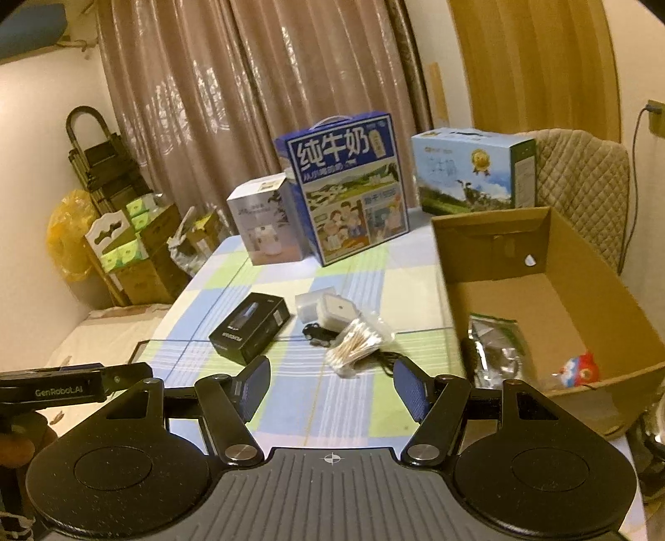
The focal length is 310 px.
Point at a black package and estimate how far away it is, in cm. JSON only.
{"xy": [245, 333], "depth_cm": 47.0}
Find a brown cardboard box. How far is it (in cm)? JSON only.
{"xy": [569, 303], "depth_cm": 36.9}
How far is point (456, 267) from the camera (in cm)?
48.6
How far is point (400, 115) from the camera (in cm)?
129.6
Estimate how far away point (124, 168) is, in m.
1.643
